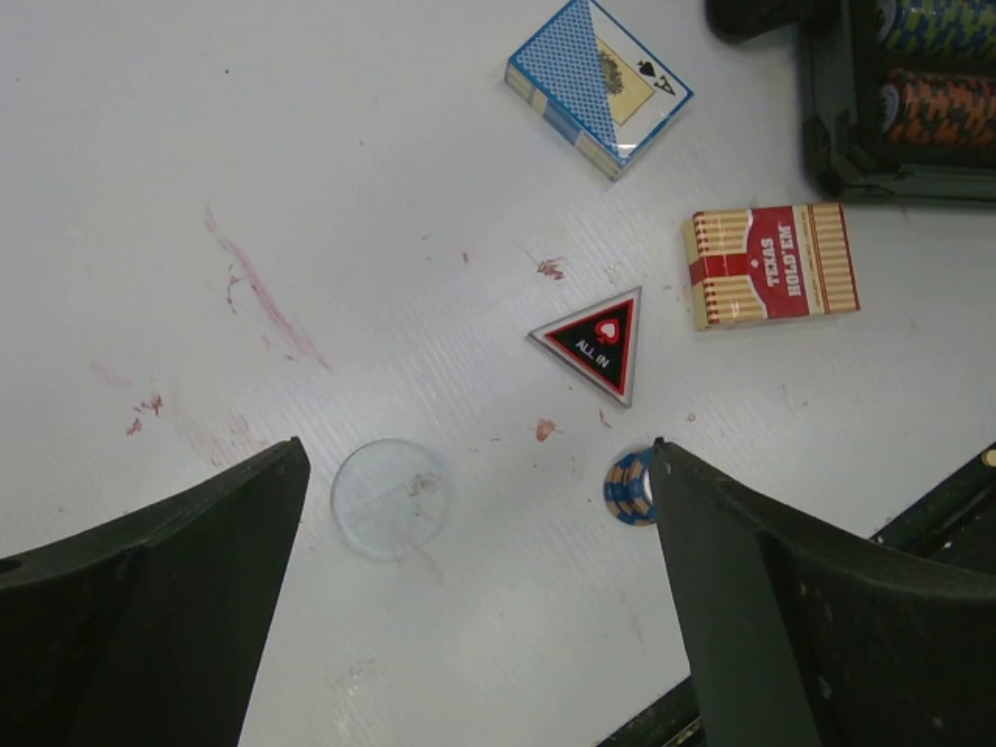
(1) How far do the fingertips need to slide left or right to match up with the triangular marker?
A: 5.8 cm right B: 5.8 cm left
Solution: A
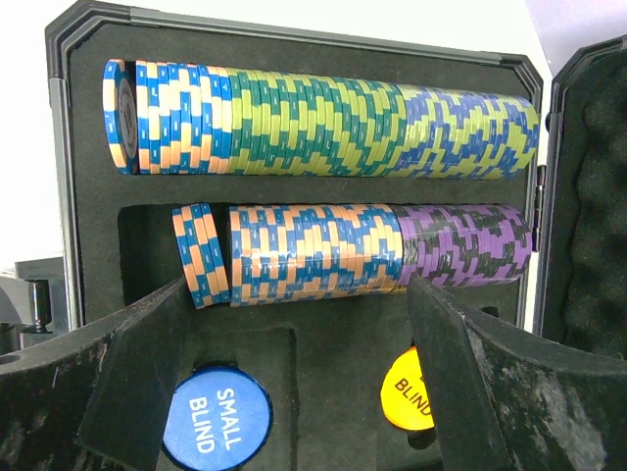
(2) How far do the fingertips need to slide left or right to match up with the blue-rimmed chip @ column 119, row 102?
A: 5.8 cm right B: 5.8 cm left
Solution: B
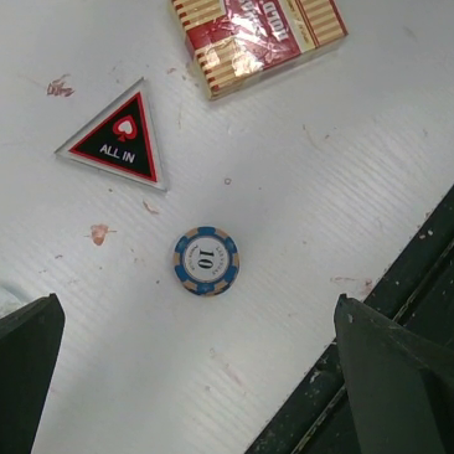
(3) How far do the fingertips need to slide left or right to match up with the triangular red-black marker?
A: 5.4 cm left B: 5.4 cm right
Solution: A
